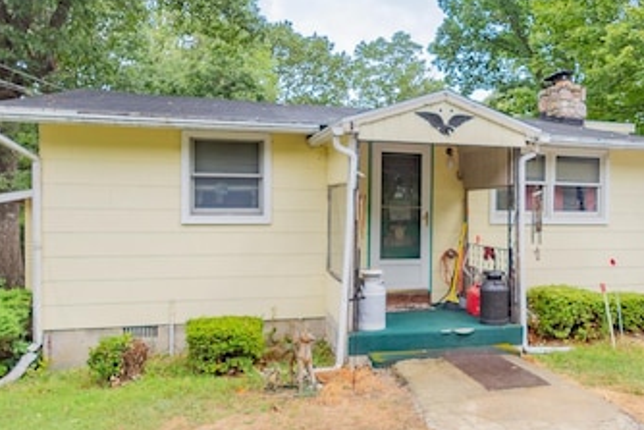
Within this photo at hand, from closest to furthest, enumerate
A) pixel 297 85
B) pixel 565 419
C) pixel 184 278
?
1. pixel 565 419
2. pixel 184 278
3. pixel 297 85

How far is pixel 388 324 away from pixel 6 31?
322 inches

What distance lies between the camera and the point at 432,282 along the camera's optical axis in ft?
25.2

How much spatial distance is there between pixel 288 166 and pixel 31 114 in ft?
9.10

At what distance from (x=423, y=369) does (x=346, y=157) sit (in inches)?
98.3

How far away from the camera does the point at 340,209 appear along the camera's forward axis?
21.3 ft

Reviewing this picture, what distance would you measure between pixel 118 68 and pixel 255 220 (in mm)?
8158

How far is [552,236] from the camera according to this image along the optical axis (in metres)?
7.75

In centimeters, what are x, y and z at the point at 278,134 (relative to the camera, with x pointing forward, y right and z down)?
(710, -50, -102)

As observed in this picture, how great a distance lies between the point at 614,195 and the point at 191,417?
6.66m

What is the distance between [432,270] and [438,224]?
2.18 ft

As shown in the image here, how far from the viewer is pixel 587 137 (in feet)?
24.7

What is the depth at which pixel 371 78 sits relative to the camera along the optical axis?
85.5ft

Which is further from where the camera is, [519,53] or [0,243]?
[519,53]

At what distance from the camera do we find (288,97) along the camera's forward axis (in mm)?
25942

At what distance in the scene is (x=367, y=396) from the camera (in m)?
5.14

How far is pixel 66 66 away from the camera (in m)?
11.5

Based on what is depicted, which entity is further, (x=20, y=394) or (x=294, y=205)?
(x=294, y=205)

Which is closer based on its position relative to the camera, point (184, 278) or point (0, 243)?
point (184, 278)

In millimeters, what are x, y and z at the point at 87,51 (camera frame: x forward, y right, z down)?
(10979, -4252, -3049)

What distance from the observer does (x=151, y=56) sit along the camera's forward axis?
1746 cm

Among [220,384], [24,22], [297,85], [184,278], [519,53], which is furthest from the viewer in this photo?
[297,85]

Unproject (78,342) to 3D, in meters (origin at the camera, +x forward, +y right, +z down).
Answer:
(6.79, -2.73, 1.46)
